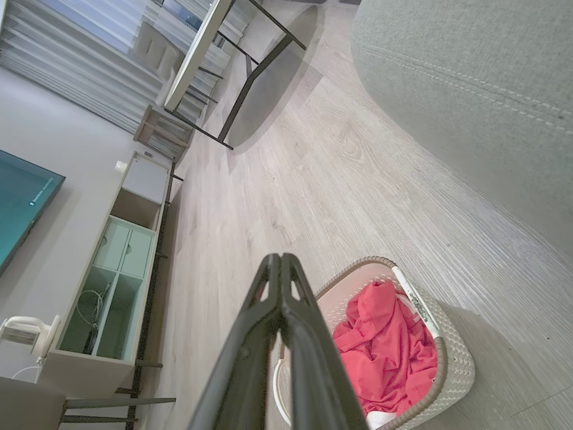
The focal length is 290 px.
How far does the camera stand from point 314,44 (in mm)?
1440

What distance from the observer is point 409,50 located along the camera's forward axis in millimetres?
294

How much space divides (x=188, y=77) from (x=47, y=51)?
3105mm

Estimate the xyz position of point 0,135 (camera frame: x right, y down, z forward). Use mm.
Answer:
(-2646, -739, 2589)

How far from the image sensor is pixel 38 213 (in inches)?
84.93

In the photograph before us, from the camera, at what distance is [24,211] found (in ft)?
6.886

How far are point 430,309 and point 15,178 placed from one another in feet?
9.936

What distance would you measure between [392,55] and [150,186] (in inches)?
96.26

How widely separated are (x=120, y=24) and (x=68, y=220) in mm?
2412

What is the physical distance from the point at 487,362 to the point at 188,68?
167.1 centimetres

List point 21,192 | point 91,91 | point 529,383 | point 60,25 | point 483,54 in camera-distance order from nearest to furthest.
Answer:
1. point 483,54
2. point 529,383
3. point 21,192
4. point 60,25
5. point 91,91

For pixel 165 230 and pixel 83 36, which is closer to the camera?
pixel 165 230

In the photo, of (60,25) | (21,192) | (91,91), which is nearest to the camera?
(21,192)

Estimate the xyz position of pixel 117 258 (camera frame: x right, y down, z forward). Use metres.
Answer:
(-1.008, 0.263, 1.724)

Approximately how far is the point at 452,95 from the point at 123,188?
2.396 metres

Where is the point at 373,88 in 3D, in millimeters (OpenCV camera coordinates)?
(123, -178, 417)

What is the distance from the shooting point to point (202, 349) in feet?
3.854

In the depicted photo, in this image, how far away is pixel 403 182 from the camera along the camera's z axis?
26.26 inches

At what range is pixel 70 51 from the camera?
10.947 ft

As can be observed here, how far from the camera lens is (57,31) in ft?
10.505

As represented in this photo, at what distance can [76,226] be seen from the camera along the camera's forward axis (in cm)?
239.7

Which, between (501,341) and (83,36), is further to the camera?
(83,36)

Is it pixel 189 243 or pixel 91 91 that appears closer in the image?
pixel 189 243
